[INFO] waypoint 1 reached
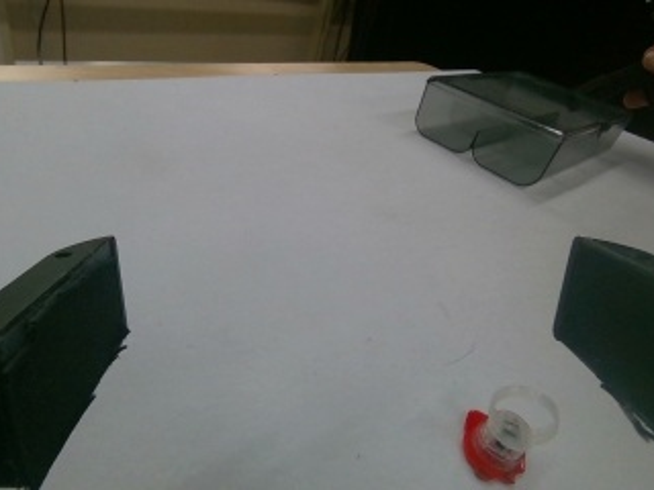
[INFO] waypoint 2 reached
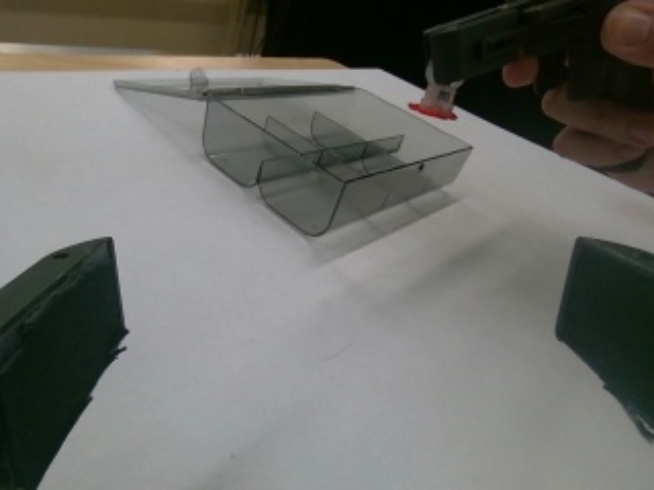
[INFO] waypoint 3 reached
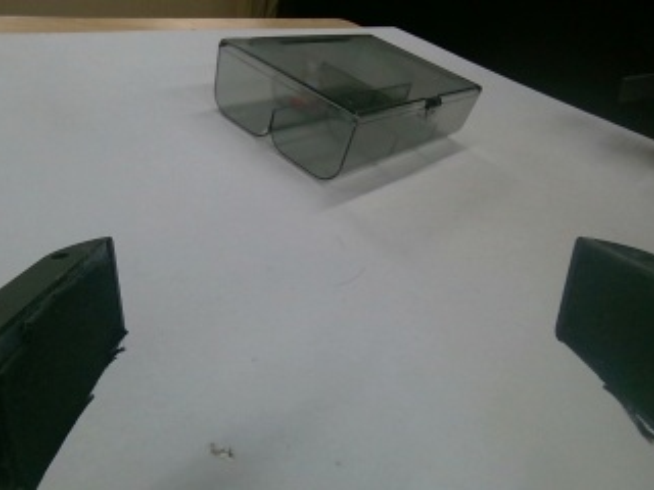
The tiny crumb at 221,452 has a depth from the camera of 139 millimeters.
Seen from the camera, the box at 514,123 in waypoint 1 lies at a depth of 365 millimeters.
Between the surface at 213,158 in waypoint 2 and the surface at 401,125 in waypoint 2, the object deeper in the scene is the surface at 401,125 in waypoint 2.
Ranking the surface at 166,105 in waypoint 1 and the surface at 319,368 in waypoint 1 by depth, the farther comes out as the surface at 166,105 in waypoint 1.
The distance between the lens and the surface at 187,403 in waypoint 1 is 144 millimeters.
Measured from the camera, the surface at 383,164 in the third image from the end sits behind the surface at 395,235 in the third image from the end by 78 millimeters.
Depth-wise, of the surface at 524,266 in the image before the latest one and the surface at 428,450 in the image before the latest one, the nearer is the surface at 428,450 in the image before the latest one.
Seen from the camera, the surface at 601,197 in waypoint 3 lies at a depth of 396 millimeters.
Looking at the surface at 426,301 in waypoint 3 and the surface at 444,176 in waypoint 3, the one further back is the surface at 444,176 in waypoint 3.
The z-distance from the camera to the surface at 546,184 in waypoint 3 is 384 millimeters.
